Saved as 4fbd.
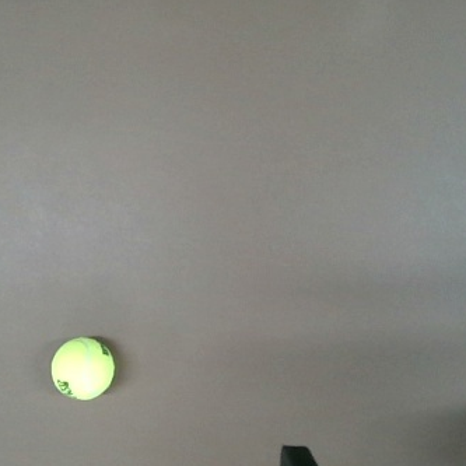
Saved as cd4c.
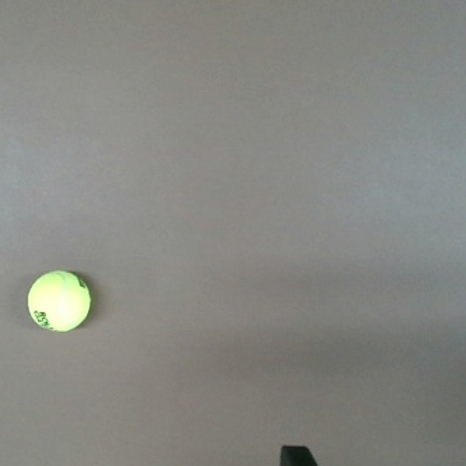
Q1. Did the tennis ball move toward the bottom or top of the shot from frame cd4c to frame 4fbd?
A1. bottom

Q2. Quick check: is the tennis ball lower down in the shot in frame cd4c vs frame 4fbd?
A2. no

